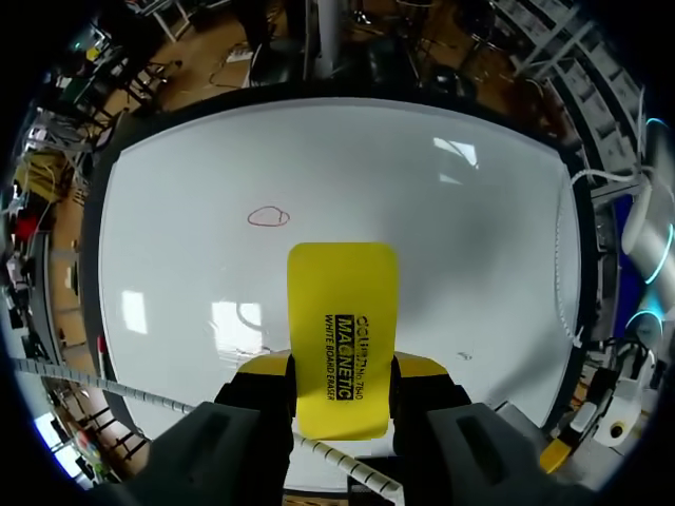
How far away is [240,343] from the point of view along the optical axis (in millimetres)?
219

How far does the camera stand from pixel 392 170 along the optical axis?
8.98 inches

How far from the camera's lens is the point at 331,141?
0.228m

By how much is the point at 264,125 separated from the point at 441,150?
22.0cm

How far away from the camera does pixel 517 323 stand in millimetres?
224

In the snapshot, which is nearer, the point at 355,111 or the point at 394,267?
the point at 394,267

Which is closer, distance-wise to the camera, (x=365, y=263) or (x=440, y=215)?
(x=365, y=263)

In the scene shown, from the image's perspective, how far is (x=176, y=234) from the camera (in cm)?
22.3

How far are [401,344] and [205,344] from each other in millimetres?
231

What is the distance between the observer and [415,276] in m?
0.224

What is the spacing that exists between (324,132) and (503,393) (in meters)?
0.436

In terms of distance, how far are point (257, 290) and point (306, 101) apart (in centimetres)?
23.7

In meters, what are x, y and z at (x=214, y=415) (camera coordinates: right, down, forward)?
(-0.039, 0.047, 0.046)

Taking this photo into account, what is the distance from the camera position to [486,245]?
0.744 feet

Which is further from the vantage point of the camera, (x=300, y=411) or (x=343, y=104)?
(x=343, y=104)

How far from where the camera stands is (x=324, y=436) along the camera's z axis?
0.084 metres

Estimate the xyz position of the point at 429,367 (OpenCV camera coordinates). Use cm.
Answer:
(3.5, 4.5, 7.8)

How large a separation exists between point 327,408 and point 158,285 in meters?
0.275

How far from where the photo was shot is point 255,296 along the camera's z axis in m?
0.222

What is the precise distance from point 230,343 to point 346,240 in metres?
0.176

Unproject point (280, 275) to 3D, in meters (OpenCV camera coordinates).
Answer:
(-0.065, 0.018, 0.223)
